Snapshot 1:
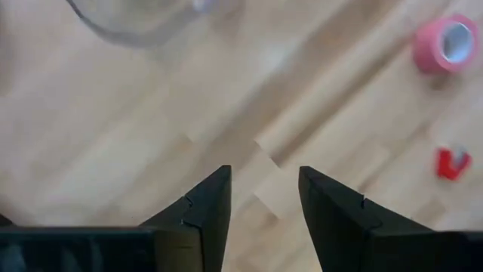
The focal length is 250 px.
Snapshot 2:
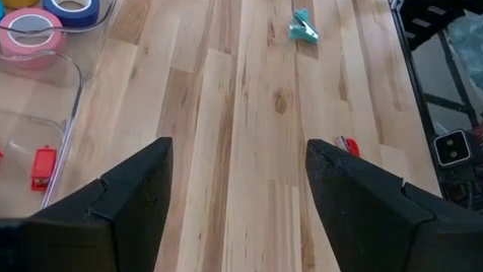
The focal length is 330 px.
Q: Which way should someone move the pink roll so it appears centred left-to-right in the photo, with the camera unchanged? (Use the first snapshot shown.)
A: Left.
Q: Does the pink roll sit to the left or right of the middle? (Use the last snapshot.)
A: Left.
